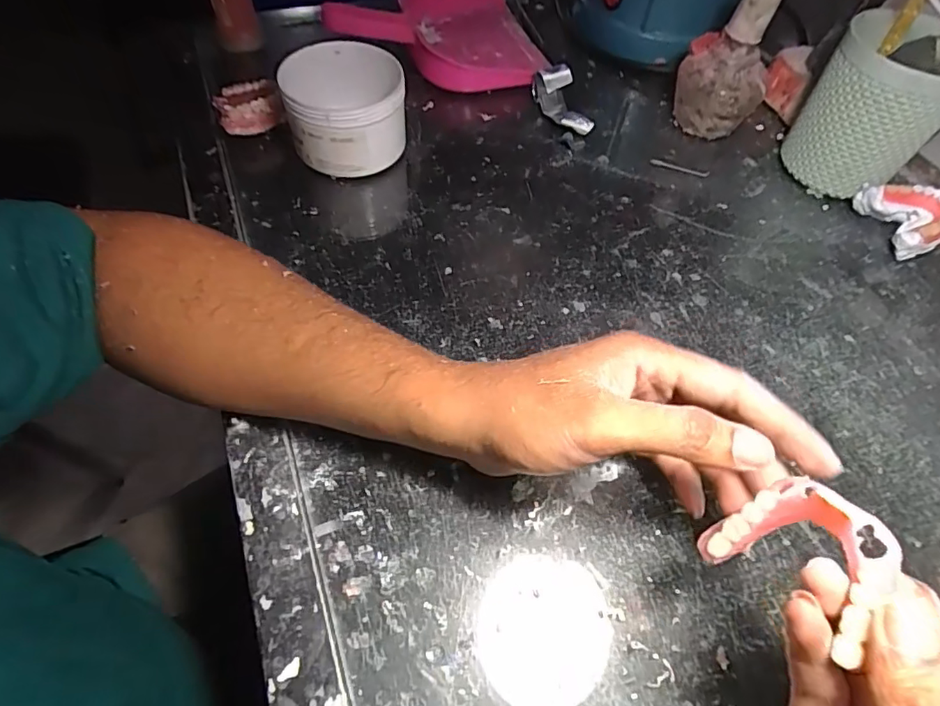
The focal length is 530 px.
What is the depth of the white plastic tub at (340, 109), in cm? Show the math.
Opposite edges: (340, 40), (340, 177)
True span ≈ 10.8 cm
Span in pixels = 177 - 40 = 137 px
Depth = focal length × true span / span in pixels = 530 × 10.8 / 137 = 41.8 cm
